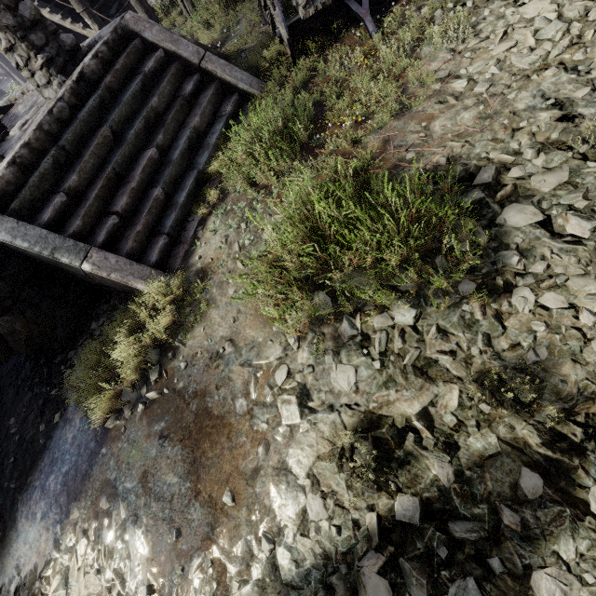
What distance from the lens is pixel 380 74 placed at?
370 centimetres

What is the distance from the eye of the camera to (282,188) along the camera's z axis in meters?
3.68

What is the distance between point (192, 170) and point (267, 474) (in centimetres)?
405

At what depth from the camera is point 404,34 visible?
3.68m

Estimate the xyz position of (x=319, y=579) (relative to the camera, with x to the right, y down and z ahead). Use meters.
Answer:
(0.14, 1.76, 1.86)

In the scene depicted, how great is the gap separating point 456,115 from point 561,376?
2.57 metres

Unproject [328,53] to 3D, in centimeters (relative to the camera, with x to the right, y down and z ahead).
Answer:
(46, -370, 451)

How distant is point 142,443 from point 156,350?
0.94 metres

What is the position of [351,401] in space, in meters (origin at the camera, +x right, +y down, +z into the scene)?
(0.40, 0.78, 2.23)

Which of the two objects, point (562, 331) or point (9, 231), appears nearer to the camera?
point (562, 331)

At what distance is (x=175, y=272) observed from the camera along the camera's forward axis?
3.86m

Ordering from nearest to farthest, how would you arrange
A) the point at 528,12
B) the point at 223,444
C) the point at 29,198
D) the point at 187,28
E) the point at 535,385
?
the point at 535,385 < the point at 223,444 < the point at 528,12 < the point at 29,198 < the point at 187,28

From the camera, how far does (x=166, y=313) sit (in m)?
3.42

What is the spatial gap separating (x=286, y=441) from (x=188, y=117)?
4846mm

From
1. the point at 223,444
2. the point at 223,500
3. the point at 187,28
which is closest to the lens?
the point at 223,500

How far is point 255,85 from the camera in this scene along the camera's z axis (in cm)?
490

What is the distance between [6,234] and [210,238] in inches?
85.7

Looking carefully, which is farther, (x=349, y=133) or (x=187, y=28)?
(x=187, y=28)

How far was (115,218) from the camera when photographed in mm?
3797

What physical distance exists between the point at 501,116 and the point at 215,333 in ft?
11.2

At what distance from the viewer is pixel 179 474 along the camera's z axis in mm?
2605

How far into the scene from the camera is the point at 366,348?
236cm

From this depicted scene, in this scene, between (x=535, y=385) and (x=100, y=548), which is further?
(x=100, y=548)
